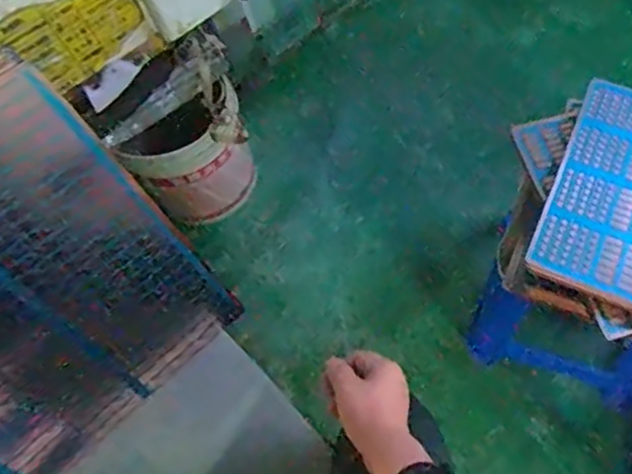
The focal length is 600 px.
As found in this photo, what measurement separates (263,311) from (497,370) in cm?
53.8

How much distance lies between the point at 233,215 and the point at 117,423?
2.448ft

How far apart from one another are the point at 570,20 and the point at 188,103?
1182mm

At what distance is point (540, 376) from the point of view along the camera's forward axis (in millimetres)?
1230

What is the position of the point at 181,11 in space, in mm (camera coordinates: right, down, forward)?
(-150, -260, 690)

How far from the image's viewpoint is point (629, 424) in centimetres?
112.7

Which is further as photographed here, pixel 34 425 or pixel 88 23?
pixel 34 425

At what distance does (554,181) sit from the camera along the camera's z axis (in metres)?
0.791

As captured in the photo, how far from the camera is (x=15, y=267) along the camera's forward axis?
2.319 feet

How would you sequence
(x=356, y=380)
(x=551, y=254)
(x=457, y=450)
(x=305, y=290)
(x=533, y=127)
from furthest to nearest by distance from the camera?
(x=305, y=290), (x=457, y=450), (x=533, y=127), (x=551, y=254), (x=356, y=380)

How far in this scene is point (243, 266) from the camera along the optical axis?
1.512 m

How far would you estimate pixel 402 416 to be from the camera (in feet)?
1.898

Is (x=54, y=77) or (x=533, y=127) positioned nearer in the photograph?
(x=54, y=77)

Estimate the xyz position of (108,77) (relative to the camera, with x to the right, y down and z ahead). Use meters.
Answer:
(-0.374, -0.301, 1.153)

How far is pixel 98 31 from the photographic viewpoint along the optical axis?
0.663 m

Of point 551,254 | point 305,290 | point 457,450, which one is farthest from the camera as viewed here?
point 305,290

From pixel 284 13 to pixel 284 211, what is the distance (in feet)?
1.728

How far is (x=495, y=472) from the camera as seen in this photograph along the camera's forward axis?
121.7 cm

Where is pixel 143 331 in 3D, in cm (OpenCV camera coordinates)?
(-20.7, 11.0, 82.1)

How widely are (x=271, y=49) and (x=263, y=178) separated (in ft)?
1.151

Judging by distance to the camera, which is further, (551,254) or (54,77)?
(551,254)

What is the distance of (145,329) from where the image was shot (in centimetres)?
82.1

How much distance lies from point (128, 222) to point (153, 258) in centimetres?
6.0
